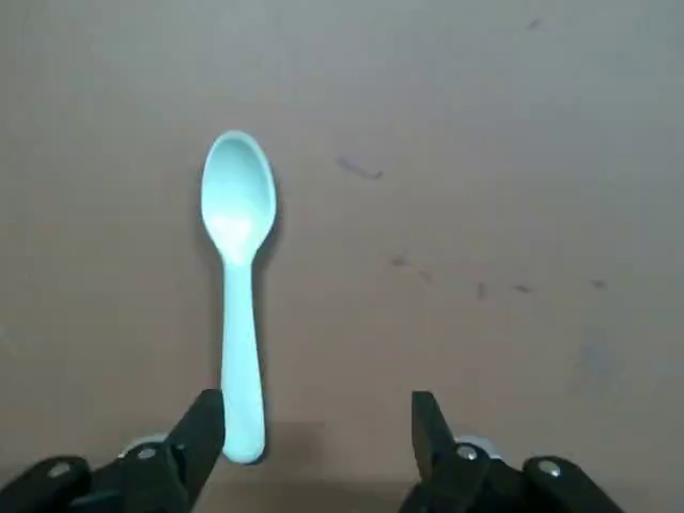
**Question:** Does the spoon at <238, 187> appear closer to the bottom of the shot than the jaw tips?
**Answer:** no

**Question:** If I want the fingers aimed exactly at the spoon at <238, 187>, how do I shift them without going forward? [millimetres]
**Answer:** 38 millimeters left, then 82 millimeters up

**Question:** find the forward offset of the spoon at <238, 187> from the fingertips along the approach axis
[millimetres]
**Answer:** ~38 millimeters

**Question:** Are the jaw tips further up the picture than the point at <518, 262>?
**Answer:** no

